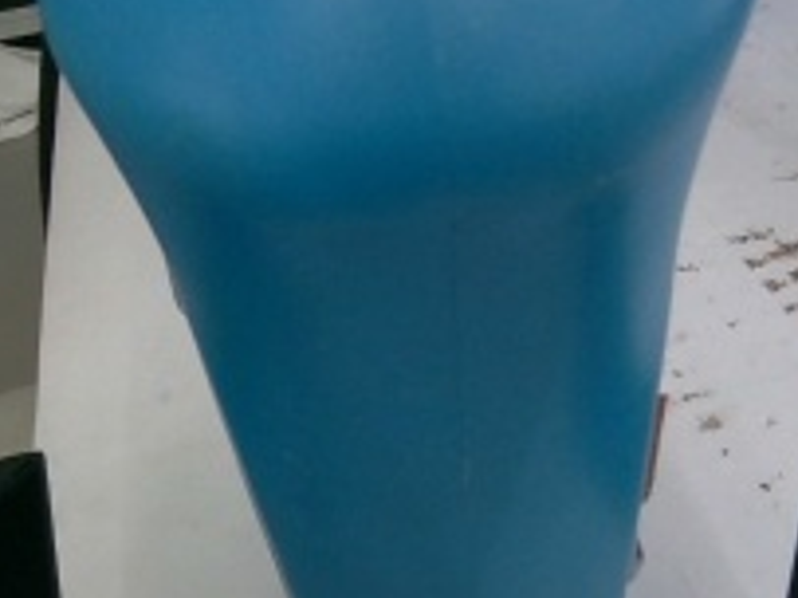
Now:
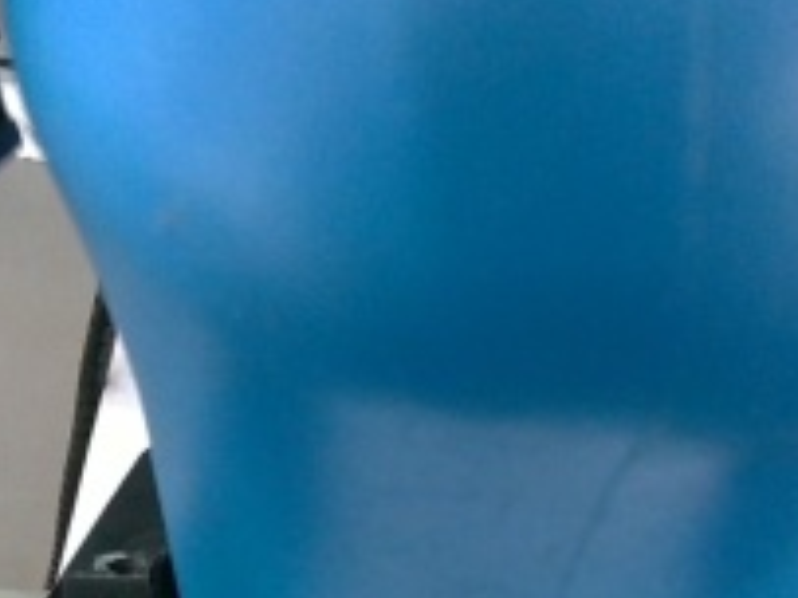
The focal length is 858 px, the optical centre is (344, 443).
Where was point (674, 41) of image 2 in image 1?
out of view
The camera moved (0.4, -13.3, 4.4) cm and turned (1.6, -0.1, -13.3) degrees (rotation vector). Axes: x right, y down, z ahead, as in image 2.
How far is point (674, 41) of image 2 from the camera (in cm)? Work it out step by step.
In image 1: out of view, so can't triangulate
Depth by eye ≈ 3.3 cm
